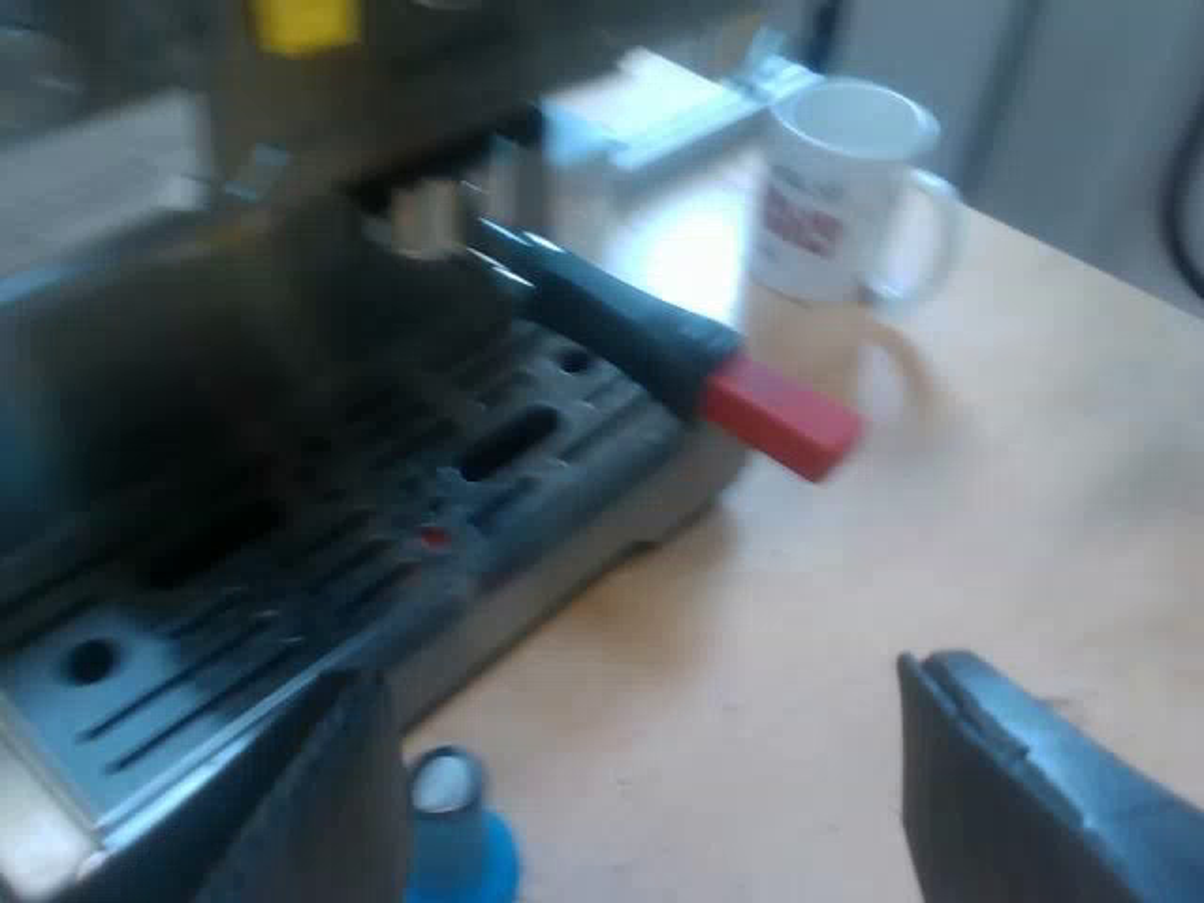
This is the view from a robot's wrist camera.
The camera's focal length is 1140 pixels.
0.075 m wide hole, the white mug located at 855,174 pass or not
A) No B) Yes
A
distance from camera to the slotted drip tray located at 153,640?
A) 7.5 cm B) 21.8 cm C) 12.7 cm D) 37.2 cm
D
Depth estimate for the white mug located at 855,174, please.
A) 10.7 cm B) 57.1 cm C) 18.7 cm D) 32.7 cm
B
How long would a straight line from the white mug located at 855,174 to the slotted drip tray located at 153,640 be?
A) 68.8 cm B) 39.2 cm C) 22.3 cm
B
